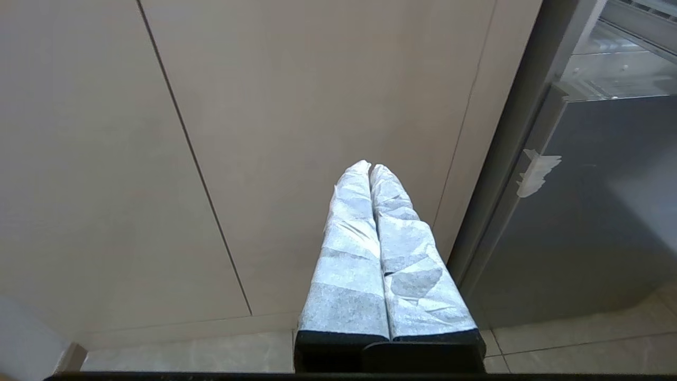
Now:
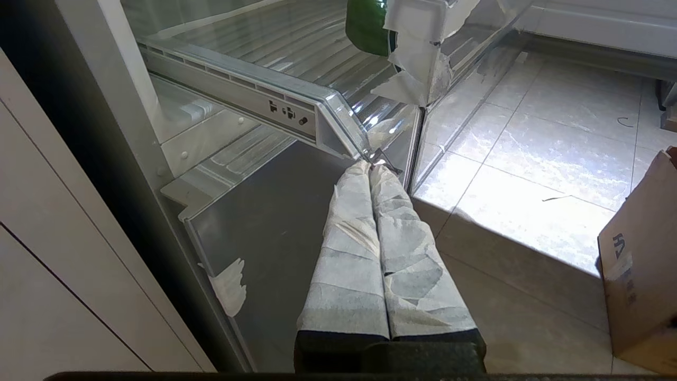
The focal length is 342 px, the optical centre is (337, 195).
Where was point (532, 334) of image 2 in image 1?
[634, 358]
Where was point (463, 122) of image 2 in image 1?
hidden
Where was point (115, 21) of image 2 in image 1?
out of view
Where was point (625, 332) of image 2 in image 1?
out of view
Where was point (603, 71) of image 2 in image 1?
out of view
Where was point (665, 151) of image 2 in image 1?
out of view
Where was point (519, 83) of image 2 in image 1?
out of view
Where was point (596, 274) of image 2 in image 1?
out of view
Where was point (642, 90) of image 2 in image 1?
out of view
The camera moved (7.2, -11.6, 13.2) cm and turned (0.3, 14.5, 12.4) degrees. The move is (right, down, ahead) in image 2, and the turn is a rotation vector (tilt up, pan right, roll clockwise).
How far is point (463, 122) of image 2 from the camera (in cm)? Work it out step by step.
Same point in image 1: hidden, so can't triangulate
Depth by eye ~ 178.0 cm
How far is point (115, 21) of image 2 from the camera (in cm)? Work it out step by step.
Same point in image 1: out of view, so can't triangulate
Depth by eye ~ 26.4 cm
